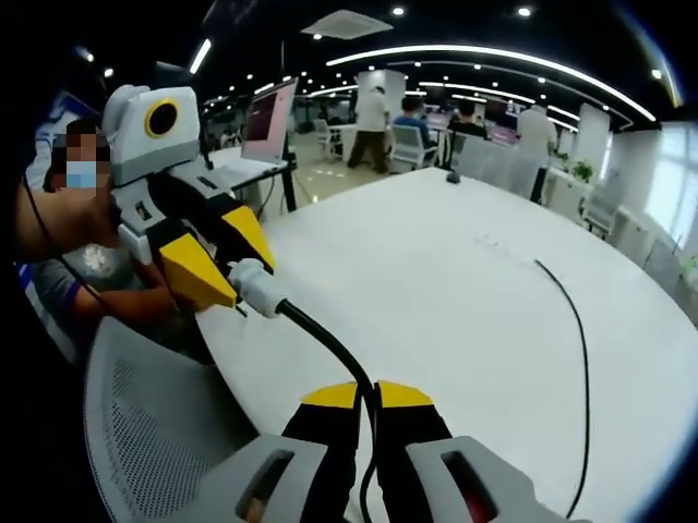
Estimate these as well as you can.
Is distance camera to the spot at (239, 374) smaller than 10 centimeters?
No.
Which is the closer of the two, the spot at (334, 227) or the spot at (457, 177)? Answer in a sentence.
Between the spot at (334, 227) and the spot at (457, 177), the one that comes first in depth is the spot at (334, 227).
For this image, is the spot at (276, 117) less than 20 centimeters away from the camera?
No.
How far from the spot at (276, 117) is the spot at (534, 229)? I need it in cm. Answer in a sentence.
Between the spot at (534, 229) and the spot at (276, 117), the distance is 85.7 centimeters.
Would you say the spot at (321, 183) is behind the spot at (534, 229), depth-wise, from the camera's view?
Yes.
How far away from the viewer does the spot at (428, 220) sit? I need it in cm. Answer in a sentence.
Seen from the camera, the spot at (428, 220) lies at a depth of 58.8 centimeters.
